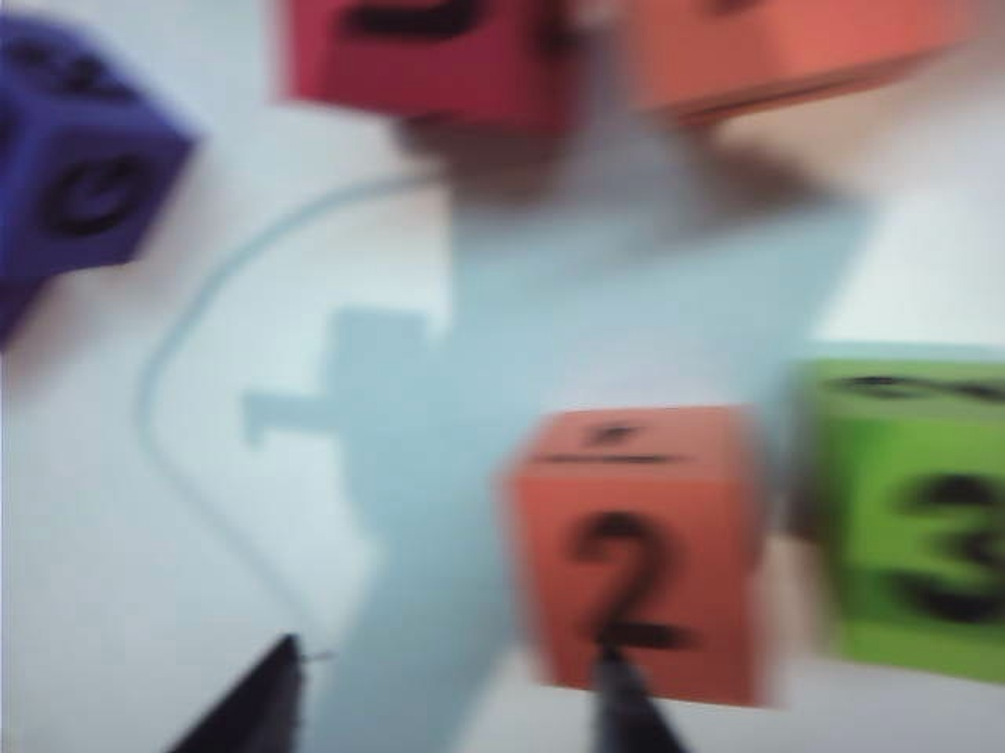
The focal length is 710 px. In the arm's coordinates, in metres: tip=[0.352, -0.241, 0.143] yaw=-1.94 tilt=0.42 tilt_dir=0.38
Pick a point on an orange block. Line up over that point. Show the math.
Orange block: at (633, 501)
Spot straight below the gripper: (551, 508)
Offset right in the picture ≈ 0.017 m
Offset up in the picture ≈ 0.003 m
Picture right, in the arm's axes = (cos(yaw), sin(yaw)) = (cos(-1.94), sin(-1.94)) = (-0.361, -0.933)
Picture up, in the arm's axes = (-sin(yaw), cos(yaw)) = (0.933, -0.361)
Move = offset right × picture right + offset up × picture up = 0.017 × (-0.361, -0.933) + 0.003 × (0.933, -0.361) = (-0.003, -0.017) m
Goal = tip + move = (0.352, -0.241) + (-0.003, -0.017) = (0.349, -0.258) m
Distance to move = √((-0.003)² + (-0.017)²) = 0.017 m
Lined up already (within 0.02 m)? 0.017 < 0.02, so yes
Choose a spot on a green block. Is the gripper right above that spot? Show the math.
Green block: at (908, 432)
Spot straight below the gripper: (551, 508)
Offset right in the picture ≈ 0.064 m
Offset up in the picture ≈ 0.023 m
Picture right, in the arm's axes = (cos(yaw), sin(yaw)) = (cos(-1.94), sin(-1.94)) = (-0.361, -0.933)
Picture up, in the arm's axes = (-sin(yaw), cos(yaw)) = (0.933, -0.361)
Move = offset right × picture right + offset up × picture up = 0.064 × (-0.361, -0.933) + 0.023 × (0.933, -0.361) = (-0.002, -0.068) m
Goal = tip + move = (0.352, -0.241) + (-0.002, -0.068) = (0.350, -0.309) m
Distance to move = √((-0.002)² + (-0.068)²) = 0.068 m
Lined up (within 0.02 m)? 0.068 ≥ 0.02, so no
